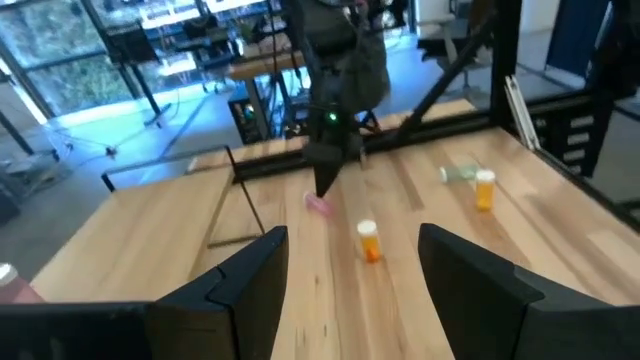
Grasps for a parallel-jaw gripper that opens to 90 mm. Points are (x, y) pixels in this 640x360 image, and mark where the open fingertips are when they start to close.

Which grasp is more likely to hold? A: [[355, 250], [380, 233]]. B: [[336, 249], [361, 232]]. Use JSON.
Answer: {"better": "A", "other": "slips"}

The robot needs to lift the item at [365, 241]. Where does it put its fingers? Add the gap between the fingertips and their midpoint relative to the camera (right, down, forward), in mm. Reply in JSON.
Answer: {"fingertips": [[353, 244], [385, 239]], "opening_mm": 46, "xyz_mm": [66, 84, 463]}

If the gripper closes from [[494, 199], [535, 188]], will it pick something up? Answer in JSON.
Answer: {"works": false, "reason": "slips"}

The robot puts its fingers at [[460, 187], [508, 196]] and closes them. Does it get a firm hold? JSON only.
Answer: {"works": true}

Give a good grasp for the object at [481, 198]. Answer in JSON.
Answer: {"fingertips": [[468, 189], [500, 192]]}

